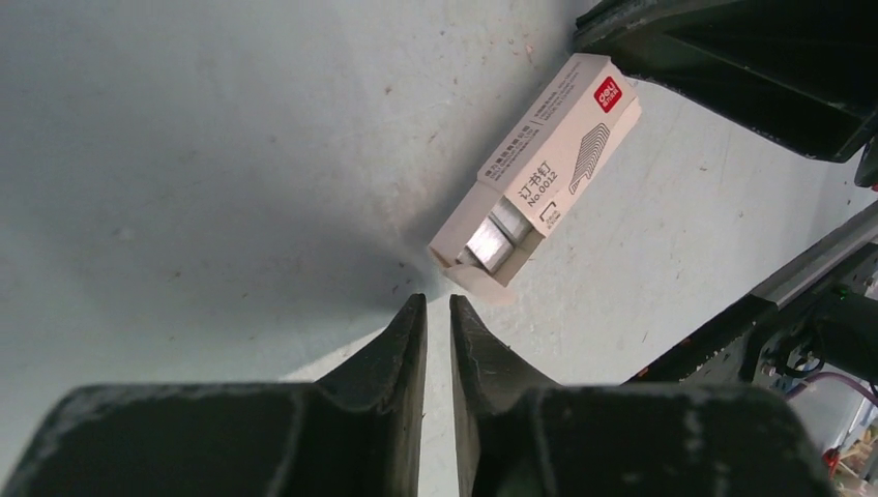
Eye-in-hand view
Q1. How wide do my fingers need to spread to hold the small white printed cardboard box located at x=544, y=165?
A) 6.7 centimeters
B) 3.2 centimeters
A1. B)

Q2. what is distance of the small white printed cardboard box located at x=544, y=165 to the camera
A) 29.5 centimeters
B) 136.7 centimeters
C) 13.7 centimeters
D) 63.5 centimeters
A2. C)

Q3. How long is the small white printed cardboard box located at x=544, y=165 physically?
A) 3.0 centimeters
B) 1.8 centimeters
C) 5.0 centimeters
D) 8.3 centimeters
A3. D)

